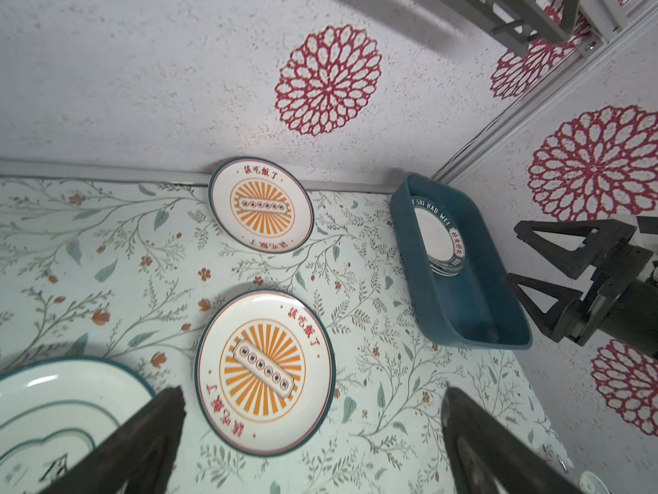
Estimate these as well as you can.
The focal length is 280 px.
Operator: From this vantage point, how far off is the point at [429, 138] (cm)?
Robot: 63.3 cm.
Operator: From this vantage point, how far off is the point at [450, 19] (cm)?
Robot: 40.2 cm.
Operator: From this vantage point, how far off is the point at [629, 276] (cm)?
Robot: 26.6 cm.
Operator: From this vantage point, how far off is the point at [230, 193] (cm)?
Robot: 43.2 cm.
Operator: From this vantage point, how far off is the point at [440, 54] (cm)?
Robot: 44.7 cm.
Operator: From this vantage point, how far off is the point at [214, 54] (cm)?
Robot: 32.1 cm.
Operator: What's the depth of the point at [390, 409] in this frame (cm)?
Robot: 41.3 cm.
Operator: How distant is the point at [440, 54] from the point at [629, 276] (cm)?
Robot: 37.1 cm.
